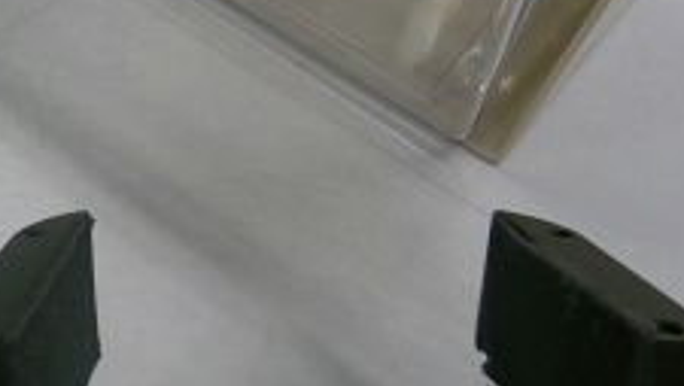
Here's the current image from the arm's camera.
At what distance from the camera does point column 399, row 189 appear? Tell me briefly. Answer: Close to 16 cm.
How far off is point column 86, row 341 from whoever took this picture? Answer in a sentence. Answer: The depth is 9 cm.
what is distance of point column 95, row 226 to the camera
Tell me briefly. Answer: 14 cm from the camera.
